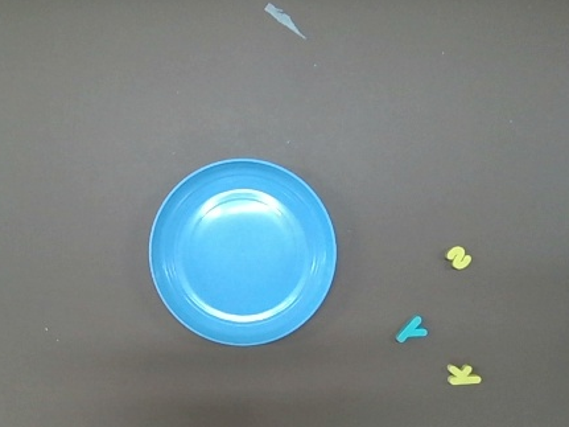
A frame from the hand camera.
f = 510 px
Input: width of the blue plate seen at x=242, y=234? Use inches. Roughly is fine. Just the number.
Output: 8
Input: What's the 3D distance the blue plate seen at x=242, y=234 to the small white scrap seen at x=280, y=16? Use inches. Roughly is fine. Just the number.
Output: 9
